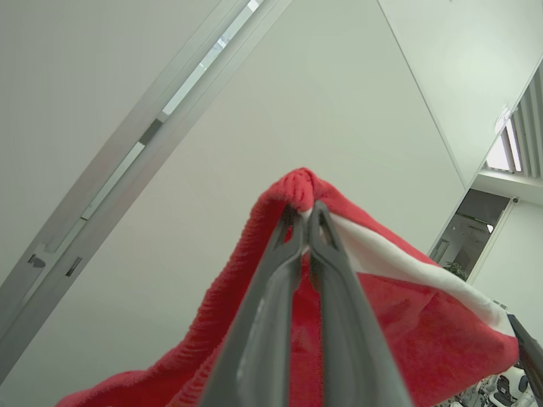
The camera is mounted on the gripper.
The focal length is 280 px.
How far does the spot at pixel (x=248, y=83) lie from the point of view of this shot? Approx. 48.1 cm.
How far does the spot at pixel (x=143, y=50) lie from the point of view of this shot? Approx. 39.7 cm.
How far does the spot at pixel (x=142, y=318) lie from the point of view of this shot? Approx. 53.1 cm.
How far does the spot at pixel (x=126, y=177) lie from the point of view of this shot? Approx. 44.5 cm.
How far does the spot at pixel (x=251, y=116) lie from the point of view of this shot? Approx. 50.4 cm.
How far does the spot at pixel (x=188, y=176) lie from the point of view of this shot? Approx. 48.7 cm.
